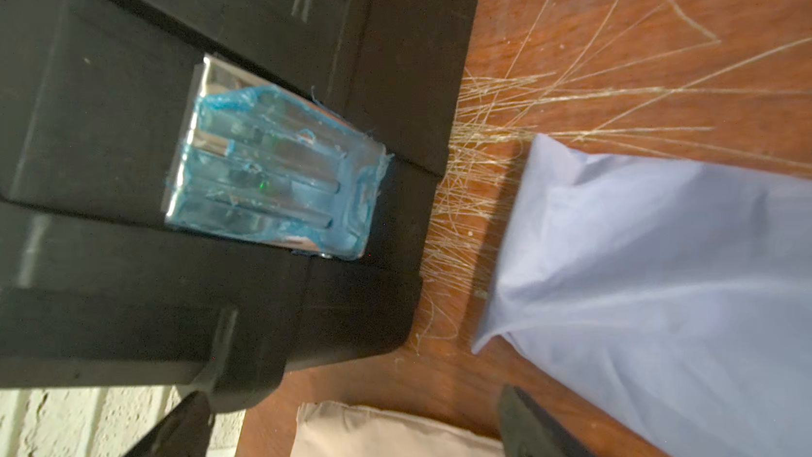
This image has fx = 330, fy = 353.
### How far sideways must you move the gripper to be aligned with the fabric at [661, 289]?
About 10.2 cm right.

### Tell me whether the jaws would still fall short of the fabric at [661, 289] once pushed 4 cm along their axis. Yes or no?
No

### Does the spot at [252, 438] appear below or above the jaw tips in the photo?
The spot at [252, 438] appears below the jaw tips in the photo.

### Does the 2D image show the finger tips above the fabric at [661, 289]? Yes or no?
No.

